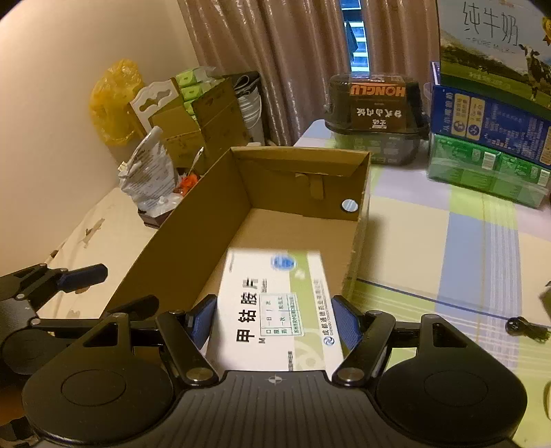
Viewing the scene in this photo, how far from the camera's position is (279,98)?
4.633 ft

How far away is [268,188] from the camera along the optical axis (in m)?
0.412

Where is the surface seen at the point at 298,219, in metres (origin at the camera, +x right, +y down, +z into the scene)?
(0.039, -0.033, 0.425)

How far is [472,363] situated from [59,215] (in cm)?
163.3

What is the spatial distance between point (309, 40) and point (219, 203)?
1.309m

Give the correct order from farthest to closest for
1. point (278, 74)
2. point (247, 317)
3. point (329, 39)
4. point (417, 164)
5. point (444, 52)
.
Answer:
1. point (278, 74)
2. point (329, 39)
3. point (417, 164)
4. point (444, 52)
5. point (247, 317)

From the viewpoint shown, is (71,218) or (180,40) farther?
(180,40)

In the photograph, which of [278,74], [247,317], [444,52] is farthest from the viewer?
[278,74]

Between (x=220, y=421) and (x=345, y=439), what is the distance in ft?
0.082

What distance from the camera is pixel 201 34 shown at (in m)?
1.273

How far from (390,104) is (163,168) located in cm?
91.2

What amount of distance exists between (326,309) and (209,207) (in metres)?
0.272

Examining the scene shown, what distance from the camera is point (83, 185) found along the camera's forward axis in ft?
3.831

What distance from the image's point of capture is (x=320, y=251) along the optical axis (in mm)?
372

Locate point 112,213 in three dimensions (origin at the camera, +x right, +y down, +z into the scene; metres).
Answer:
(-0.845, -0.134, 1.155)

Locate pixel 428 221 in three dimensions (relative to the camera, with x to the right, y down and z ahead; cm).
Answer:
(24.9, -2.9, 36.3)

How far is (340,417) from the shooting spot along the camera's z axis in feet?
0.141

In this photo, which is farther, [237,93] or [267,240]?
[237,93]

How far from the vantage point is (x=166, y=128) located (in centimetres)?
98.7

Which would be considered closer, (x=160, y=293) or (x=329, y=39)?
(x=160, y=293)

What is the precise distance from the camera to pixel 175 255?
0.307 meters

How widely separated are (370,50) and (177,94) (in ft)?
3.506

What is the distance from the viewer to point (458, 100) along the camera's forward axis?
0.945 ft
